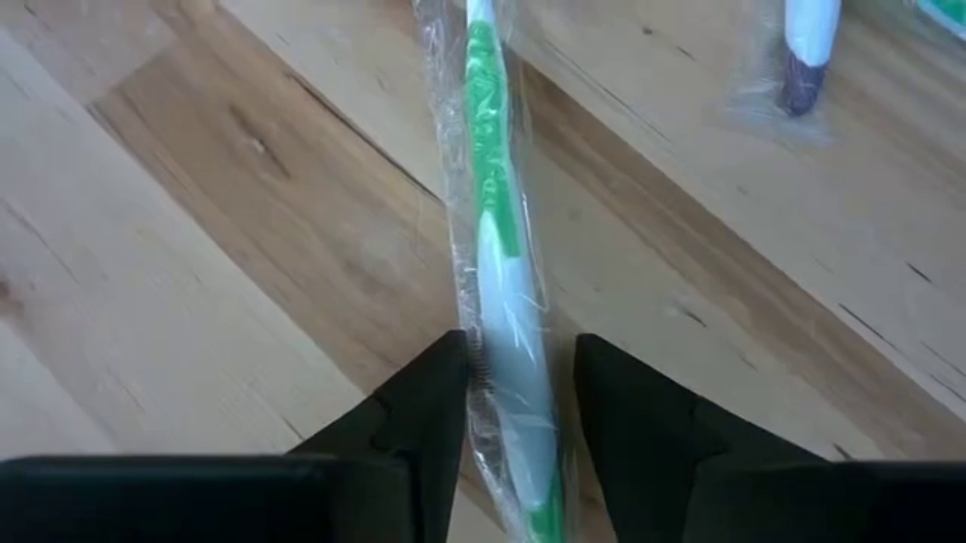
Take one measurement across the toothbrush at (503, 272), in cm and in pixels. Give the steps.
True size ~ 1.1 cm
Edges: (477, 276), (531, 268)
Size in the image = sqrt((531 - 477)**2 + (276 - 268)**2) = 55 px
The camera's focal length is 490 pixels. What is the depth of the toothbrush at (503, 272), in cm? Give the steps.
Depth = focal length * true size / size in the image = 490 * 1.1 / 55 = 9.8 cm
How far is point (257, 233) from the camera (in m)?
0.104
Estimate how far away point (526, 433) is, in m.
0.092
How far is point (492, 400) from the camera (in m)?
0.095
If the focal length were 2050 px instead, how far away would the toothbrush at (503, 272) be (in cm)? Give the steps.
Depth = focal length * true size / size in the image = 2050 * 1.1 / 55 = 41.0 cm
